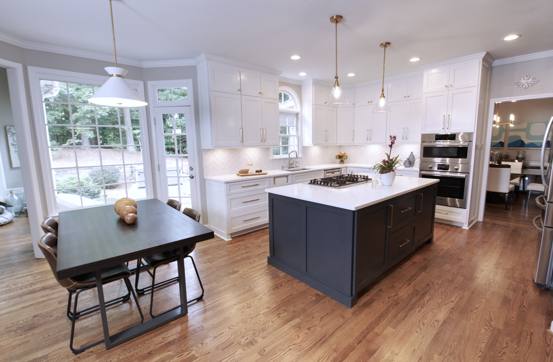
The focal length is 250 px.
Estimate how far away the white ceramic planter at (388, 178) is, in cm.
286.5
